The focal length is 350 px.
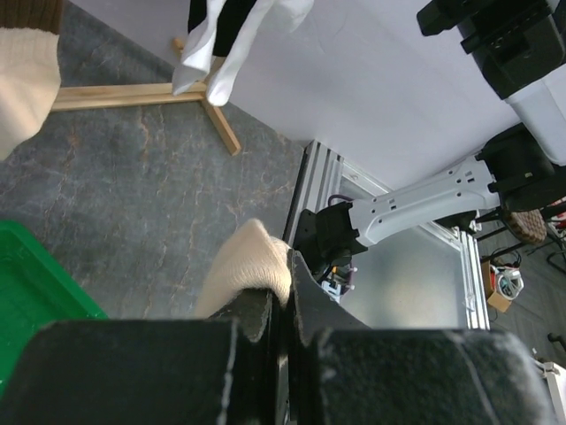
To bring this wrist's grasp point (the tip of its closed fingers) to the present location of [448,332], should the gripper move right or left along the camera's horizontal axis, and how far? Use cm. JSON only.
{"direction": "right", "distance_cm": 1.7}

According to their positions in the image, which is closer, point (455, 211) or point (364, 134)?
point (455, 211)

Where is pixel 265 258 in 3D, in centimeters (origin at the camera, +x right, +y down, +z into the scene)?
(-0.7, 1.3, 10.3)

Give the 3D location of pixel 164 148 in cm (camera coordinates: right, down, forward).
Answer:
(-21.2, -11.2, 59.0)

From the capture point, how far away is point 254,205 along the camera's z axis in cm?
63.9

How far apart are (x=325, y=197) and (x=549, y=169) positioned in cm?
42.3

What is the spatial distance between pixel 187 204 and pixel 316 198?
282 millimetres

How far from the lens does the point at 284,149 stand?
0.755 m

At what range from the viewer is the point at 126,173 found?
1.746 ft

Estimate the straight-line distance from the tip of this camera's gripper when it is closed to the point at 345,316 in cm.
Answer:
7.2

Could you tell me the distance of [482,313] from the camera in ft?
2.869

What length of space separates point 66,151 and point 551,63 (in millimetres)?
566

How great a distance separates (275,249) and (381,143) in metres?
0.748

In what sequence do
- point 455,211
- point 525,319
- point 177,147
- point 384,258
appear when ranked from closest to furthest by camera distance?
point 455,211, point 177,147, point 384,258, point 525,319

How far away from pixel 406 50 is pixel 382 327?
0.523m

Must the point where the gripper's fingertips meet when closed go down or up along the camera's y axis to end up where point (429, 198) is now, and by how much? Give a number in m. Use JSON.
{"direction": "up", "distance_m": 0.039}

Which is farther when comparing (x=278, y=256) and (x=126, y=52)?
(x=126, y=52)

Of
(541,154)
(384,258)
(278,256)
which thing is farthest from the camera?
(384,258)

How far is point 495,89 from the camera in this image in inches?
10.50

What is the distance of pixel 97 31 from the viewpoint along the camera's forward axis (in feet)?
2.052

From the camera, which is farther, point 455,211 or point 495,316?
point 495,316

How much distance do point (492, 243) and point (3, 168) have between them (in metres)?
2.867

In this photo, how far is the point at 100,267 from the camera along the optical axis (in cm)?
45.2

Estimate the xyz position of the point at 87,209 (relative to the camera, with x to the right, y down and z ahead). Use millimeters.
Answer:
(-278, -6, 477)

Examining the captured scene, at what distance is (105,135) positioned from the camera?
0.540 m

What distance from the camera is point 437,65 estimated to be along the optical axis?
2.096ft

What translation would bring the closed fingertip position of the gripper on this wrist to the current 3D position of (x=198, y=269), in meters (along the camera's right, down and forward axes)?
(-0.134, 0.066, 0.376)
